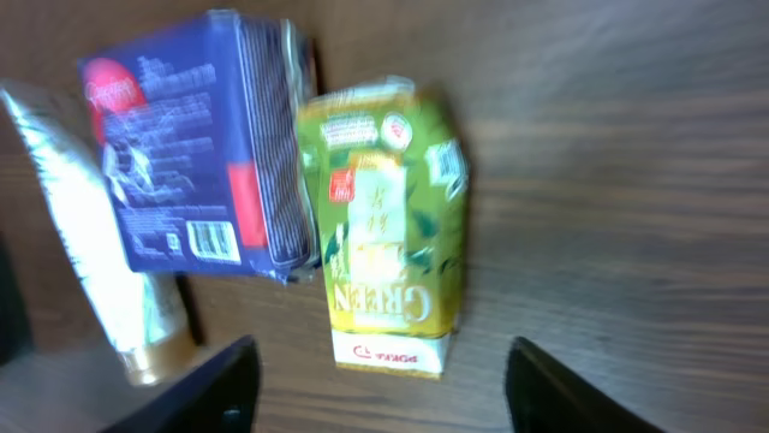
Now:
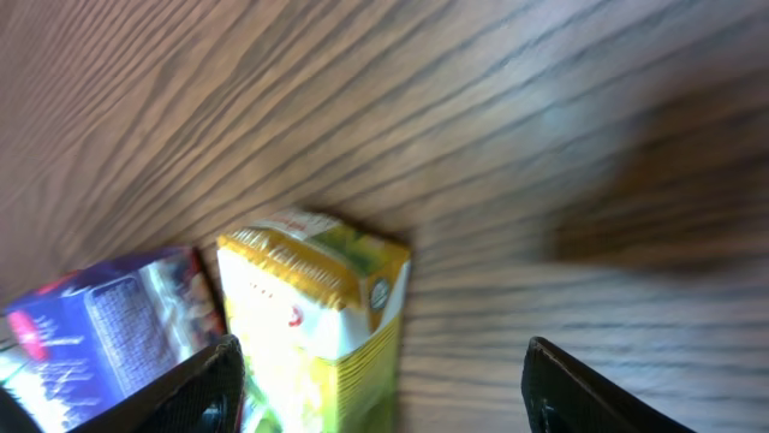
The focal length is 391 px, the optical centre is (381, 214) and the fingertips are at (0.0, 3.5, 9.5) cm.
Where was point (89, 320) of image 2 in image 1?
[234, 49]
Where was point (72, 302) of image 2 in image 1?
[219, 24]
